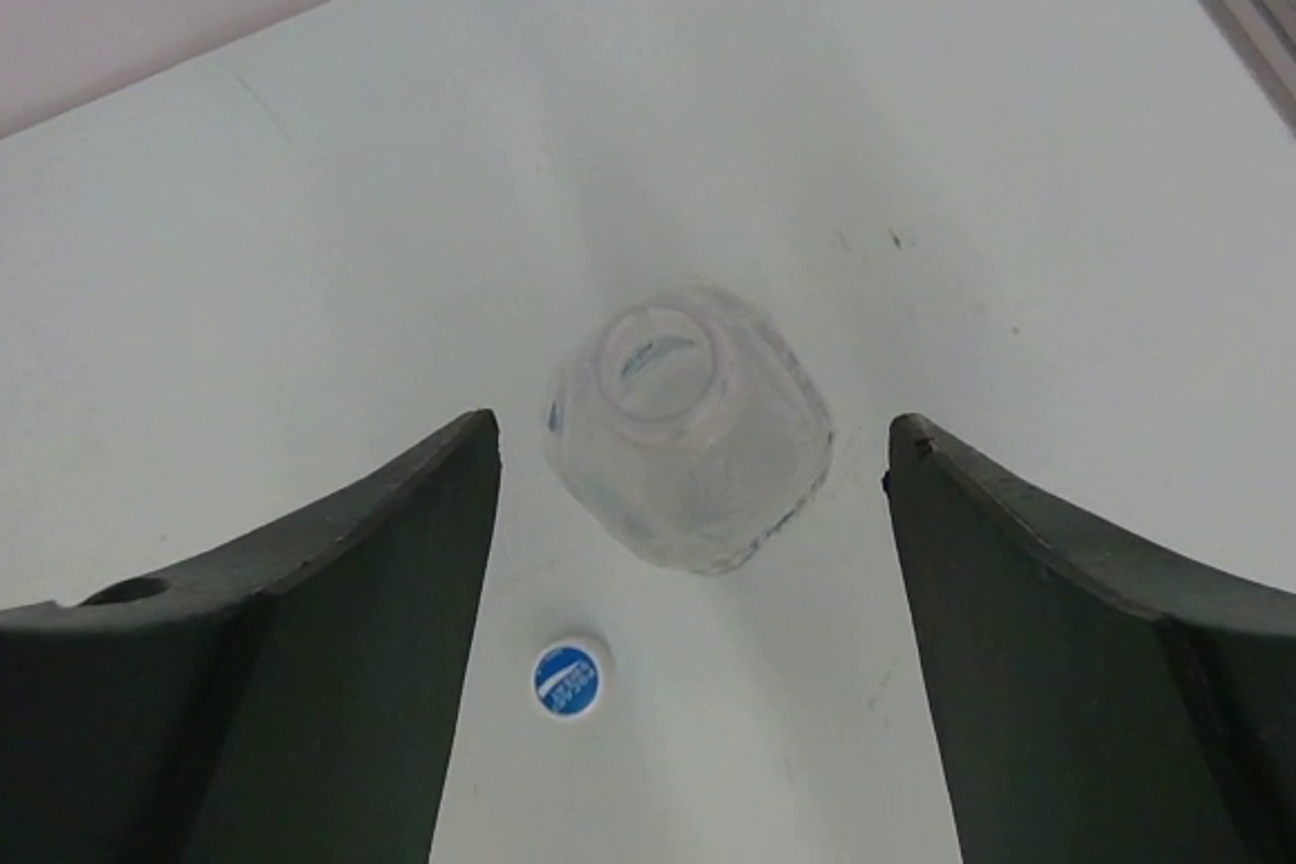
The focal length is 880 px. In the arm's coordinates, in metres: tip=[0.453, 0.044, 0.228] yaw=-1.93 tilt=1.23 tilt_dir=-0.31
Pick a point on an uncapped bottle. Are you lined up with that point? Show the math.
Uncapped bottle: at (745, 467)
Where the gripper would land if lowered vertically: (775, 552)
Error right in the image ≈ -0.010 m
Error up in the image ≈ 0.033 m
Image right, in the arm's axes = (cos(yaw), sin(yaw)) = (cos(-1.93), sin(-1.93)) = (-0.352, -0.936)
Image up, in the arm's axes = (-sin(yaw), cos(yaw)) = (0.936, -0.352)
Move = error right * image right + error up * image up = -0.010 * (-0.352, -0.936) + 0.033 * (0.936, -0.352) = (0.034, -0.002) m
Target = tip + move = (0.453, 0.044) + (0.034, -0.002) = (0.487, 0.042) m
Distance to move = sqrt(0.034^2 + (-0.002)^2) = 0.034 m
Lined up (within 0.02 m)? 0.034 >= 0.02, so no
